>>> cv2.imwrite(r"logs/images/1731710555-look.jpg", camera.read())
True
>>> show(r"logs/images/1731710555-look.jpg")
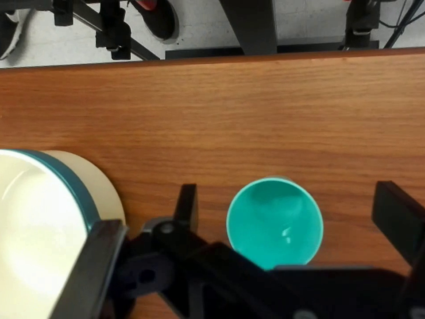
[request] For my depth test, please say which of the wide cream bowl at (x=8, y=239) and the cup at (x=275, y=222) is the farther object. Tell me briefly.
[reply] I think the wide cream bowl.
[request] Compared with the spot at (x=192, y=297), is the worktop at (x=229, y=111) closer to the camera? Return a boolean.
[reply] False
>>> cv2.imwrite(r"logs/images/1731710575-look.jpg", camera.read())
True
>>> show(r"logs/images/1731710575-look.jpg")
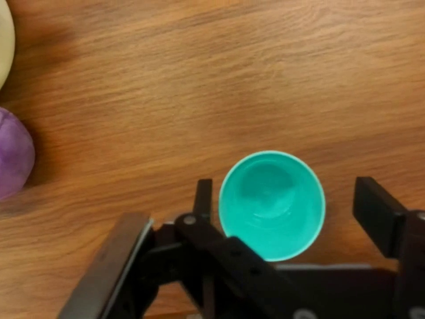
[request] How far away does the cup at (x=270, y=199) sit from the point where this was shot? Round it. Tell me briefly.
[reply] 22 centimeters.
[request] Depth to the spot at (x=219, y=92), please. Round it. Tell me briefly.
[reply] Looks like 22 centimeters.
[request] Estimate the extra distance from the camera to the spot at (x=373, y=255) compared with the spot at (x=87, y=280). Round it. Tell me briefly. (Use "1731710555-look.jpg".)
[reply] by 13 centimeters
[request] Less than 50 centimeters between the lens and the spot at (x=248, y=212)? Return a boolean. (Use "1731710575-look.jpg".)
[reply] True
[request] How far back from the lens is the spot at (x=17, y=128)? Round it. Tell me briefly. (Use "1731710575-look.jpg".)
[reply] It's roughly 22 centimeters from the lens.
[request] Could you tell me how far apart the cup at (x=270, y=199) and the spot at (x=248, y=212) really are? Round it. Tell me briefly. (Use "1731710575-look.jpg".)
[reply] ~2 centimeters
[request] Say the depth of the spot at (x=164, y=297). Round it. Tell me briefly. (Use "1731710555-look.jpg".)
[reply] 12 centimeters or so.
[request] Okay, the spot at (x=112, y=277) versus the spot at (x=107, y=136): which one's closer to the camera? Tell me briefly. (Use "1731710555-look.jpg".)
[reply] I'd say the spot at (x=112, y=277).
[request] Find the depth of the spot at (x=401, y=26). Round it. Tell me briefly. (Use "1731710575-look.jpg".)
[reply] It's about 20 centimeters away.
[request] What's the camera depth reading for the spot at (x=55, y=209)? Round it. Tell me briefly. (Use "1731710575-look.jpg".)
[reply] It's 25 centimeters away.
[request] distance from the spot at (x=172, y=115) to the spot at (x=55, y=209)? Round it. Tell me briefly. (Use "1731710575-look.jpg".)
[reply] About 11 centimeters apart.
